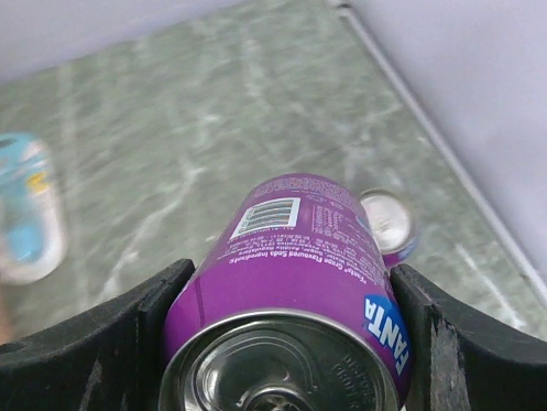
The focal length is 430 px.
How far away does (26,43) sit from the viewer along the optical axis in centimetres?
48.5

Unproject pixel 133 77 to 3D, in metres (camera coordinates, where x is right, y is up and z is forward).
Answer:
(-0.159, 0.146, 0.515)

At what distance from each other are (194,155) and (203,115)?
52 mm

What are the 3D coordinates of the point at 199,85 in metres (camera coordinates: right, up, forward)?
(-0.084, 0.138, 0.512)

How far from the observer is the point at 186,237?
443mm

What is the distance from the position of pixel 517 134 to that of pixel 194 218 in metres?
0.337

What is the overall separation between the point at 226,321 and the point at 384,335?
35mm

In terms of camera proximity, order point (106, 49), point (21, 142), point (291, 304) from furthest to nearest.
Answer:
1. point (106, 49)
2. point (21, 142)
3. point (291, 304)

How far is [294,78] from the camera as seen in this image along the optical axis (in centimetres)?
51.6

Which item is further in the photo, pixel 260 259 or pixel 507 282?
pixel 507 282

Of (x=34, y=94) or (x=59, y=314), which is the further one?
(x=34, y=94)

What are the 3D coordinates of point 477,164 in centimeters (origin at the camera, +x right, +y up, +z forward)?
(23.9, 4.8, 49.1)

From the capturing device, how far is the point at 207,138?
486mm

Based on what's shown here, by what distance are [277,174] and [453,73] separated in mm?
225

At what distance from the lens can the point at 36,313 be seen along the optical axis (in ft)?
1.362

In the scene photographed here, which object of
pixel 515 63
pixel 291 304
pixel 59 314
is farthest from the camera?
pixel 59 314

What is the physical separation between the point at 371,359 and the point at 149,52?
51.5 centimetres

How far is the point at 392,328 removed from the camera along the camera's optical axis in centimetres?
9.8

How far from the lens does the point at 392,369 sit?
0.092 meters

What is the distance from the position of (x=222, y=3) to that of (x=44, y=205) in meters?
0.316

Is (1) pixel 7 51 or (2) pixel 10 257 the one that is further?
(1) pixel 7 51

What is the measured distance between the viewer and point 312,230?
11.7cm

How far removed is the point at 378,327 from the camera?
9.4cm
